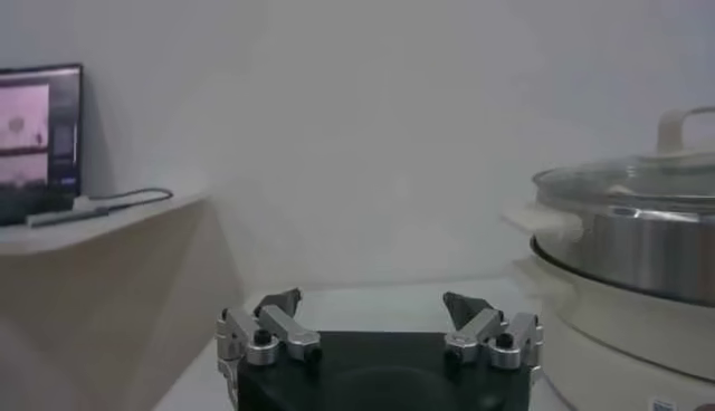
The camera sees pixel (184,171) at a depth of 65.2 centimeters.
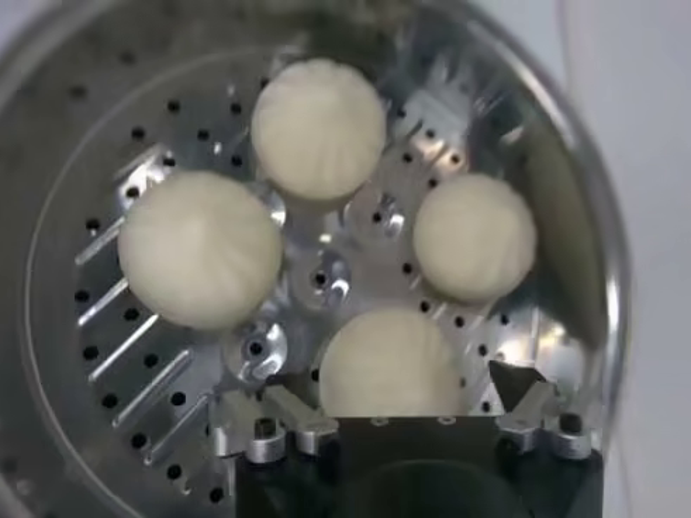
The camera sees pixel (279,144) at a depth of 24.6 centimeters.
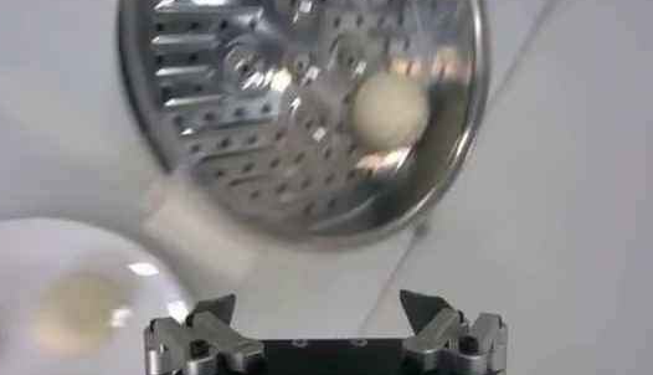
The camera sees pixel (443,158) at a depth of 37.4 centimeters.
